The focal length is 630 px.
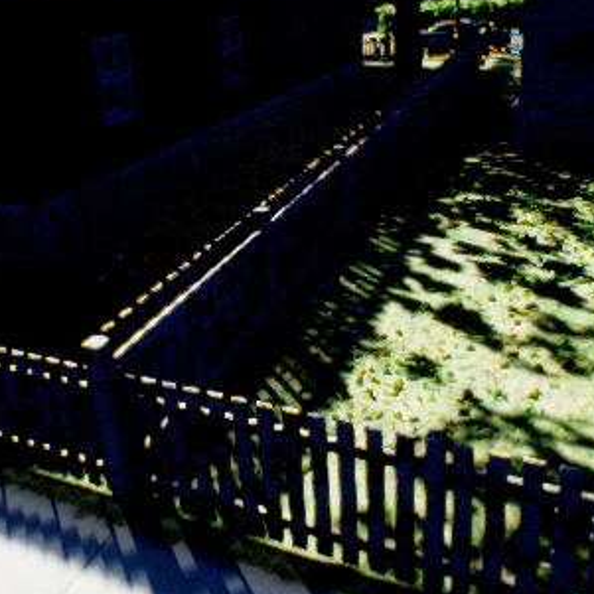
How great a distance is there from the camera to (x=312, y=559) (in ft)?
16.2

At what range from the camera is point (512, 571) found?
4.91m

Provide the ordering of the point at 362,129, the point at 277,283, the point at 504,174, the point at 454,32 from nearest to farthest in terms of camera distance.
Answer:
the point at 277,283 → the point at 362,129 → the point at 504,174 → the point at 454,32

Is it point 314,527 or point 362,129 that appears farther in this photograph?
point 362,129

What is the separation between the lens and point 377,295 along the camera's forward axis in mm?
8841

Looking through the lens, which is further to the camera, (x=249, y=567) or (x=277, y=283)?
(x=277, y=283)

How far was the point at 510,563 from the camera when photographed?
4.97 meters

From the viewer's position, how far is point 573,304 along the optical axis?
834 centimetres

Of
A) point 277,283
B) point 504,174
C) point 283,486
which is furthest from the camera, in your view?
point 504,174

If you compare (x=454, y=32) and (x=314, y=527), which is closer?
(x=314, y=527)

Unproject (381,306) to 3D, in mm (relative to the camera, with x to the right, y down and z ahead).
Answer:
(1079, 68, 8530)

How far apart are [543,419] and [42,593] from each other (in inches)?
180

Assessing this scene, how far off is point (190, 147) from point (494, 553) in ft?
38.1

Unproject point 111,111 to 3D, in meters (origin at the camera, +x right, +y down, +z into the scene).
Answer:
(-5.88, -5.91, 18.89)

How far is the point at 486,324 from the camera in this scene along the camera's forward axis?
26.3 feet

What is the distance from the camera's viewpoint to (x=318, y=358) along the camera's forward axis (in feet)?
24.6

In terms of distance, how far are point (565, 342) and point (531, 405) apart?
1.45 m

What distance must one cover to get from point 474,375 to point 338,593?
10.2 feet

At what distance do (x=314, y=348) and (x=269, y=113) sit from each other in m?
12.4

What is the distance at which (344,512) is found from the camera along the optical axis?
470 cm

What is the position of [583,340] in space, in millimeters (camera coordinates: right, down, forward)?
(3192, 421, 7595)

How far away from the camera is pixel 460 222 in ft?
36.6

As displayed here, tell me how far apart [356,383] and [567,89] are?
978cm
